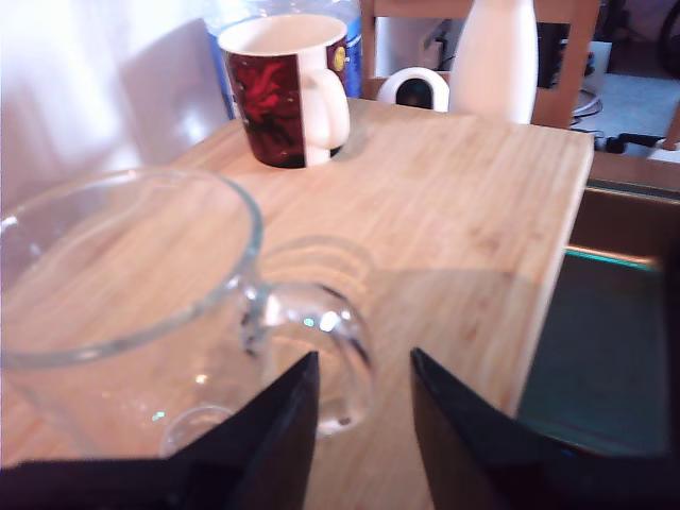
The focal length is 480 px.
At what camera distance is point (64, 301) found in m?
0.240

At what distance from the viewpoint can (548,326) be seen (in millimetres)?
398

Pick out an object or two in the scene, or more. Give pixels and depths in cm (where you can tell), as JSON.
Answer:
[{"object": "shelf", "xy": [457, 213], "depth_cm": 28.7}, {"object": "glass cup", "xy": [118, 308]}]

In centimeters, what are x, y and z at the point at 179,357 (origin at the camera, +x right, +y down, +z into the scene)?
(-7.6, 4.1, 21.3)

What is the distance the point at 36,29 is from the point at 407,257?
1.044ft

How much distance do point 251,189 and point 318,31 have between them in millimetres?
114

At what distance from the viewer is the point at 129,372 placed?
20.7cm

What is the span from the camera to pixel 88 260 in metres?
0.262

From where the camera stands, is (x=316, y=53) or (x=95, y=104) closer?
(x=316, y=53)

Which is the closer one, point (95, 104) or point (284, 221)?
point (284, 221)

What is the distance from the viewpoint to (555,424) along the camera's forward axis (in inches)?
13.10

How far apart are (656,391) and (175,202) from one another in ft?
1.151

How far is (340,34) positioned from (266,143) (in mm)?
83

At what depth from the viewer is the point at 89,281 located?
0.822 feet

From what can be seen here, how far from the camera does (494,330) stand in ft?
0.723

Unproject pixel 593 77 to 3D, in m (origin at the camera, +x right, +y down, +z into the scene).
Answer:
(0.798, -0.622, 1.599)

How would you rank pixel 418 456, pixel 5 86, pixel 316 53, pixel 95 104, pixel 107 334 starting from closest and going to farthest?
pixel 418 456
pixel 107 334
pixel 316 53
pixel 5 86
pixel 95 104

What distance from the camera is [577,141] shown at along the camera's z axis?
0.344 metres
